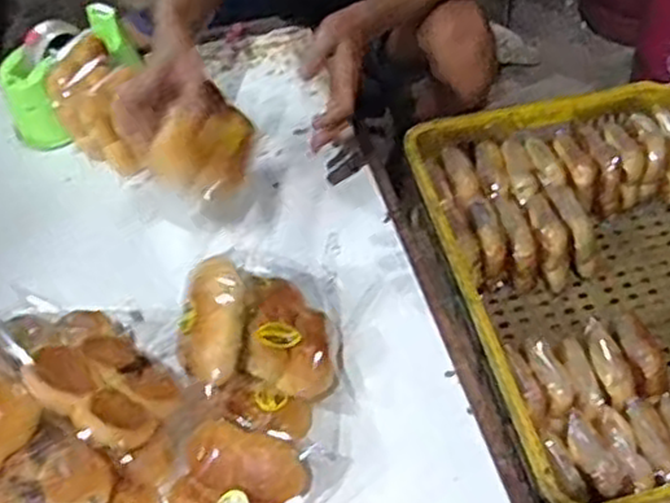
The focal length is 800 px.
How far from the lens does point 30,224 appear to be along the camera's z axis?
100.4cm

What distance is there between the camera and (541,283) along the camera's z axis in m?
1.039

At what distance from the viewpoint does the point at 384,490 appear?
727 millimetres

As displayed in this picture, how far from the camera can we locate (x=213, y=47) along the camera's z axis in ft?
4.120

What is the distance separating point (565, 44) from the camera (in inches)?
69.27

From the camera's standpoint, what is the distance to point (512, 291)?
1030 mm

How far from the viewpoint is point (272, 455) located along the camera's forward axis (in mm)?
706

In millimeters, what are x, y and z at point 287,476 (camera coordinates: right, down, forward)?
(-39, 200, 706)

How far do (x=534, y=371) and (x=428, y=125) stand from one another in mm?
395

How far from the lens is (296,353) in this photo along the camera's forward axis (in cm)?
76.1

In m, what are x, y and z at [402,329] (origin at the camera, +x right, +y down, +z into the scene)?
(0.077, 0.086, 0.853)

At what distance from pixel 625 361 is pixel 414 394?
0.245 meters

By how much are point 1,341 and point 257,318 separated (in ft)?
0.719

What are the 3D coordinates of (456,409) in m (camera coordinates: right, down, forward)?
(0.125, 0.159, 0.780)

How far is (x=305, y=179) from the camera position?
1028 mm

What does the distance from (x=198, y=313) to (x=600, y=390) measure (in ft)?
1.398

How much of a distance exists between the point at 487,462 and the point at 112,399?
1.136ft
